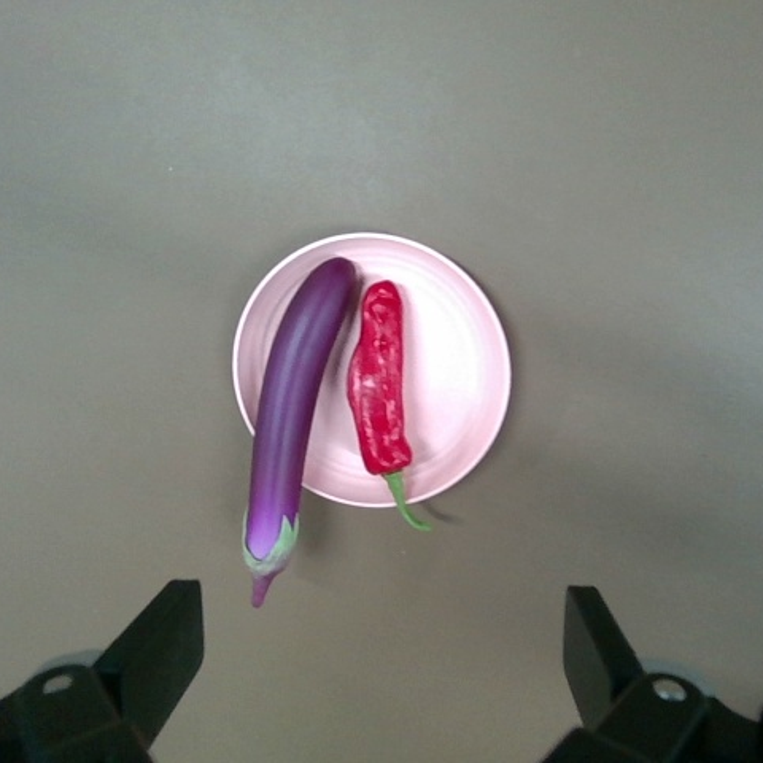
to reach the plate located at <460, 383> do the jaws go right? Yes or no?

yes

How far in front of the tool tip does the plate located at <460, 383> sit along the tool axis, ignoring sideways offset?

approx. 287 mm

